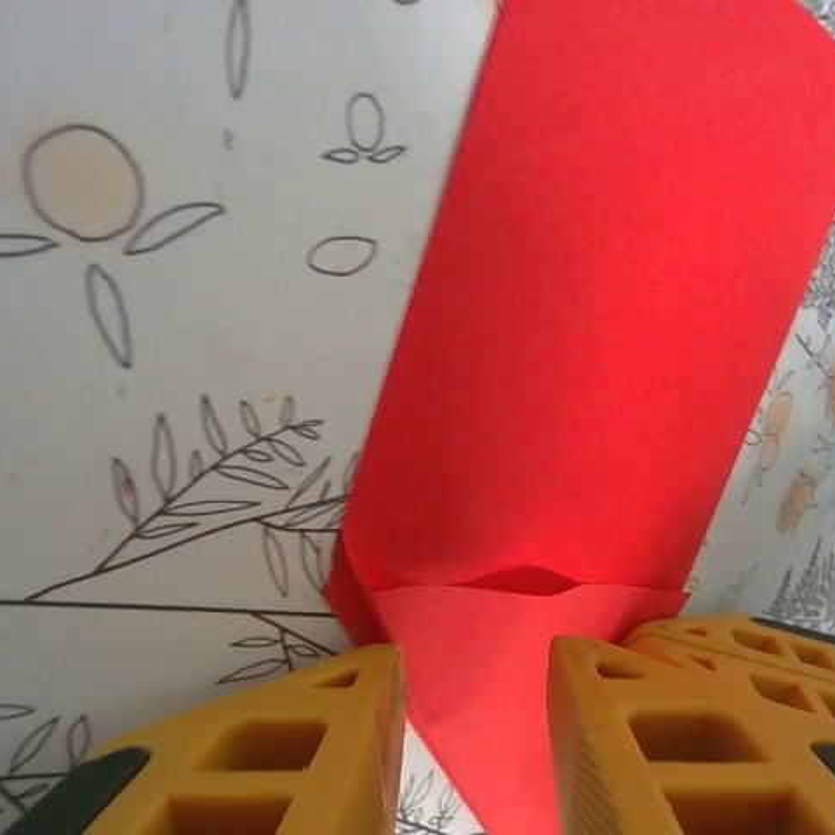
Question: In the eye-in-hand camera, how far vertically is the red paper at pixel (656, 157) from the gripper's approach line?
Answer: 63 mm up

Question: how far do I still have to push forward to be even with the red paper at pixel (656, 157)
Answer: 41 mm

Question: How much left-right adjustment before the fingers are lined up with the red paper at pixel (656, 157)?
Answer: 27 mm right

